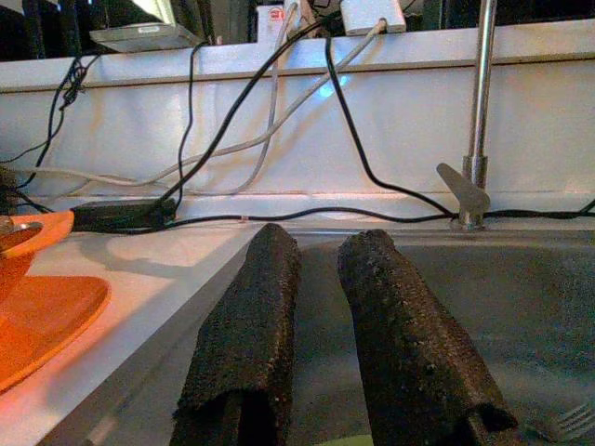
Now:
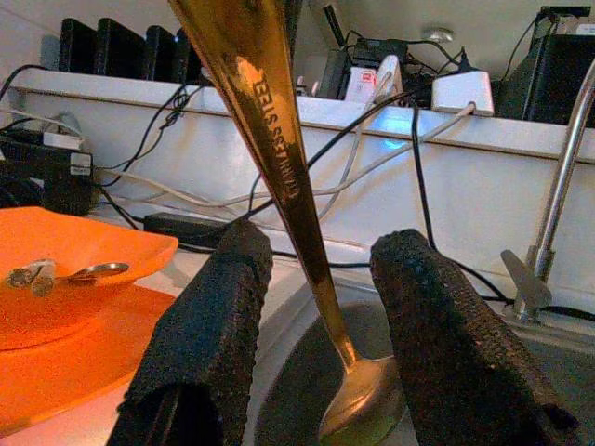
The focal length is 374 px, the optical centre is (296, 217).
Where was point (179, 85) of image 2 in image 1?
[73, 59]
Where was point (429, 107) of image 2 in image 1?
[343, 33]
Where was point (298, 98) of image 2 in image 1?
[206, 49]
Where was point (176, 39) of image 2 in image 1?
[58, 8]
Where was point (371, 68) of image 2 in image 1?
[277, 4]
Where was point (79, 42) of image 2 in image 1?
out of view
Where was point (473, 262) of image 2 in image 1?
[415, 185]
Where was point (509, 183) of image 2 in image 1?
[434, 98]
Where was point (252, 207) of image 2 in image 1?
[182, 176]
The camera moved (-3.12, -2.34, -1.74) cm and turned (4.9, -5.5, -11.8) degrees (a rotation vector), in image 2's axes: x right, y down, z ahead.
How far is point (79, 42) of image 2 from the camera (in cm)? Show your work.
Match in image 1: out of view, so can't triangulate
Depth by eye ≈ 71.0 cm
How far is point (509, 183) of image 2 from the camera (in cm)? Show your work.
Match in image 1: (434, 98)
Lens distortion: small
With the camera's turn undone = (434, 98) rotated by (-4.9, 5.5, 11.8) degrees = (492, 163)
Disparity in y = 163 - 183 = -20 px
Pixels from centre = 163 - 217 = -54 px
Depth = (focal length * move down - pixels from centre * move ahead) / disparity = (374 * (-2.34) - (-54) * (-1.74)) / (-20) = (-875.16 - 93.96) / (-20) = -969.12 / (-20) = 48.5 cm
